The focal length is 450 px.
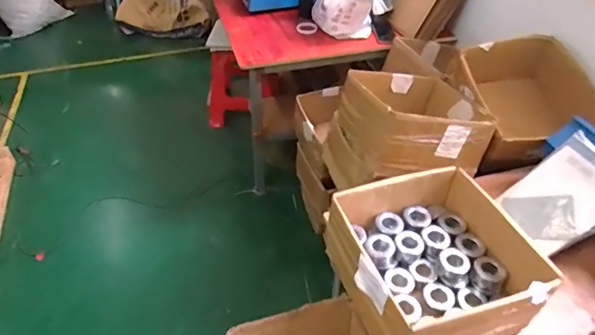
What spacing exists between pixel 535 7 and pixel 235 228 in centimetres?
143.5

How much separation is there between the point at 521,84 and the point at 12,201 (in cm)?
225.0

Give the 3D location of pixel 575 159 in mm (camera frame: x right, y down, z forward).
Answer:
(636, -19, 1068)

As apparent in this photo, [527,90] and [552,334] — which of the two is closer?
[552,334]

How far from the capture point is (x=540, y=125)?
138.9cm

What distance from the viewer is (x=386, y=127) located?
1104 millimetres

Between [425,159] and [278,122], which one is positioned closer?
[425,159]

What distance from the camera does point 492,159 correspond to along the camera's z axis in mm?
1227

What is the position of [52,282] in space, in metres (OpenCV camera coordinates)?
(-1.003, 0.470, 1.765)

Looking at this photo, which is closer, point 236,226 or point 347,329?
point 347,329

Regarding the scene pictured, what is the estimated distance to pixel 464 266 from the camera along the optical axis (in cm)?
94.3

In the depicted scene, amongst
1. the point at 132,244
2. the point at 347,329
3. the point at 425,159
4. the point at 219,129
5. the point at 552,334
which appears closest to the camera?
the point at 552,334

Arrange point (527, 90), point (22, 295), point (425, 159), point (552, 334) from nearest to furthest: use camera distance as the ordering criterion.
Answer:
point (552, 334)
point (425, 159)
point (527, 90)
point (22, 295)

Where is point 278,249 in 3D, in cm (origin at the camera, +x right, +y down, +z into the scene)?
(-8.6, 34.6, 190.2)

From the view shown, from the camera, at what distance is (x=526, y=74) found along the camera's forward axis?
1.396 meters

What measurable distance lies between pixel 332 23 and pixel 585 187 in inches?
42.54

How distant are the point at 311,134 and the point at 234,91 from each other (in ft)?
2.989

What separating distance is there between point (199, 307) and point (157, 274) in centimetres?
25.0

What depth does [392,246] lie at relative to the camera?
3.226ft

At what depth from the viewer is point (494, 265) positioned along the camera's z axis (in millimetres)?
939

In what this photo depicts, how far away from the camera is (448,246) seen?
97.7 cm

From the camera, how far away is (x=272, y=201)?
2.084 meters

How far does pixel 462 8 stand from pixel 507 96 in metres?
0.480
